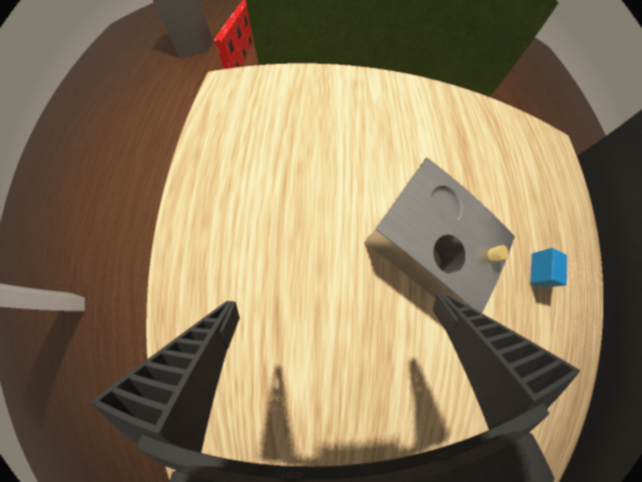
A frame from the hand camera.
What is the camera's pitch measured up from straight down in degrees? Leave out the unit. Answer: 13
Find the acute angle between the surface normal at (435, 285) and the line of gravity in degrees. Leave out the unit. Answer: 90
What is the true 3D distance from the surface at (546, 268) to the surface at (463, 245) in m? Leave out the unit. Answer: 0.135
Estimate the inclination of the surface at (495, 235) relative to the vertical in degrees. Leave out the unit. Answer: 90
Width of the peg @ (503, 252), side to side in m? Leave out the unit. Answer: 0.011
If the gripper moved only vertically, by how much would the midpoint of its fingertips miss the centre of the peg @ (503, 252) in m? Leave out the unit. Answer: 0.135
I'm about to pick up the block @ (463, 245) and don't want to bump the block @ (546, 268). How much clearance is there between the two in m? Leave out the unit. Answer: 0.074
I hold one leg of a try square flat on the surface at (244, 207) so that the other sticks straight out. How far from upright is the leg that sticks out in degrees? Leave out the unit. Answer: 0
